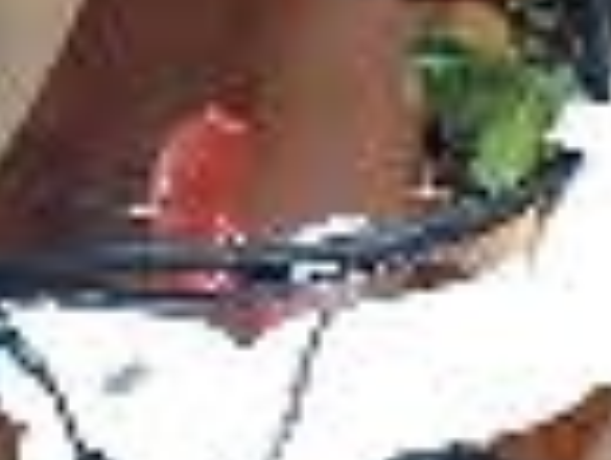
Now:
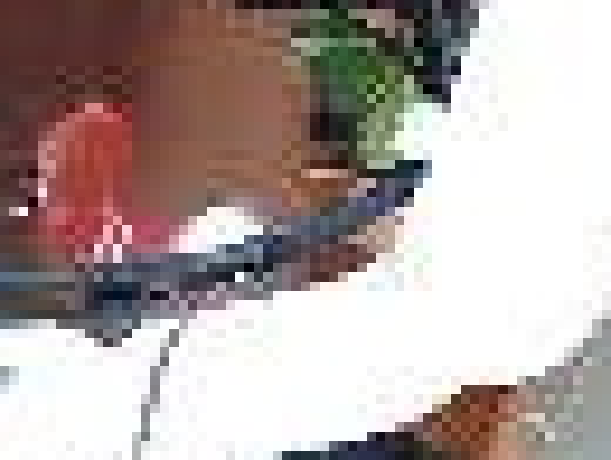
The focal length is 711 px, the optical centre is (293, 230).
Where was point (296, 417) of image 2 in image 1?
[440, 406]
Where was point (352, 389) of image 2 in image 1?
[494, 384]
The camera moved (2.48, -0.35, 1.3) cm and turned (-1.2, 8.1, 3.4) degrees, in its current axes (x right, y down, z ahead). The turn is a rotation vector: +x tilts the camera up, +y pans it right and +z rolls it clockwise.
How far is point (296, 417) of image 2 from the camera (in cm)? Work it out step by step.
In image 1: (440, 406)
Lens distortion: too large to triangulate
Depth ≈ 29.3 cm
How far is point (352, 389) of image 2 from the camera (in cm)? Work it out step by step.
In image 1: (494, 384)
Lens distortion: too large to triangulate
Depth ≈ 29.1 cm
